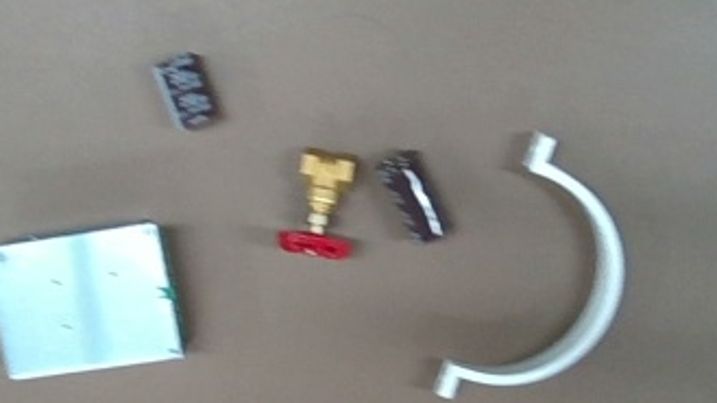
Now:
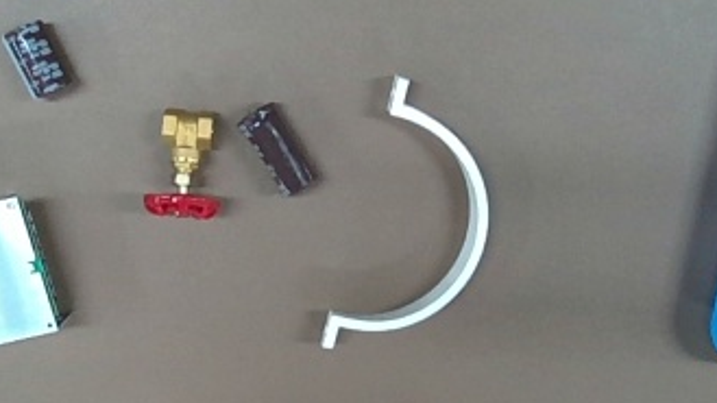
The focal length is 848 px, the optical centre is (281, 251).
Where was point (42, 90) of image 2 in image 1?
[188, 121]
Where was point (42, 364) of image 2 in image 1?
[159, 388]
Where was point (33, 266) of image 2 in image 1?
[163, 292]
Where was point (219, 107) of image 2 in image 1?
[358, 150]
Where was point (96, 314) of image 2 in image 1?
[217, 344]
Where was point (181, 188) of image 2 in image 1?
[314, 227]
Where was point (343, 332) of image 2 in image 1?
[462, 383]
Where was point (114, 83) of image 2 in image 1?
[257, 119]
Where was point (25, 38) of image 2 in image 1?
[177, 69]
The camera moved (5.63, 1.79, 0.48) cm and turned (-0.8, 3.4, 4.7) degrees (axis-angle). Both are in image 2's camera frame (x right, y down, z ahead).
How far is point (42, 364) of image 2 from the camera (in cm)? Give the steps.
Match in image 1: (159, 388)
Lens distortion: small
Corrected for the turn = (159, 388) rotated by (0.8, -3.4, -4.7) degrees = (119, 389)
Disparity in x = 119 − 42 = 77 px
Pixels from centre = 119 − 281 = -162 px
Depth = (focal length × move right − pixels from centre × move ahead) ÷ disparity = (848 × 5.63 − (-162) × 0.48) ÷ 77 = (4774.24 − (-77.76)) ÷ 77 = 4852 ÷ 77 = 63.0 cm
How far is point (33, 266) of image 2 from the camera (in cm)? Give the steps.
Match in image 1: (163, 292)
Lens distortion: small
Corrected for the turn = (163, 292) rotated by (0.8, -3.4, -4.7) degrees = (115, 292)
Disparity in x = 115 − 33 = 82 px
Pixels from centre = 115 − 281 = -166 px
Depth = (focal length × move right − pixels from centre × move ahead) ÷ disparity = (848 × 5.63 − (-166) × 0.48) ÷ 82 = (4774.24 − (-79.68)) ÷ 82 = 4853.92 ÷ 82 = 59.2 cm
